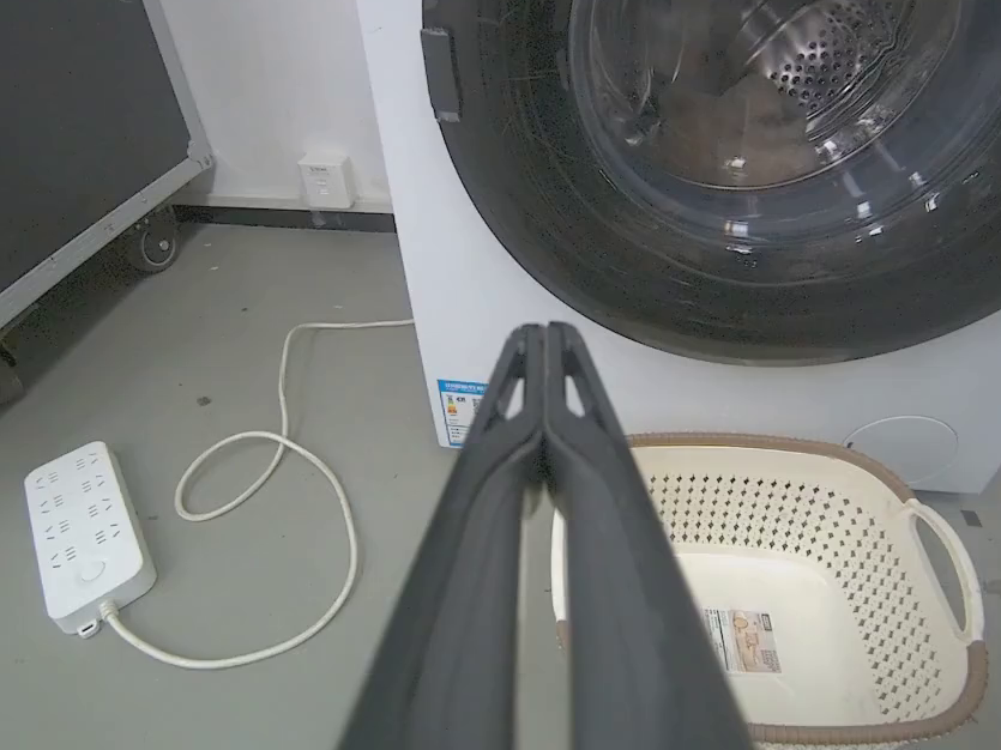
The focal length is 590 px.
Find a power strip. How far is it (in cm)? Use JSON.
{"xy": [90, 548], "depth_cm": 61.5}
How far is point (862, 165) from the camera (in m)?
0.468
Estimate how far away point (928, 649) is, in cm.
43.5
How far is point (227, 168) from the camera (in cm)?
120.1
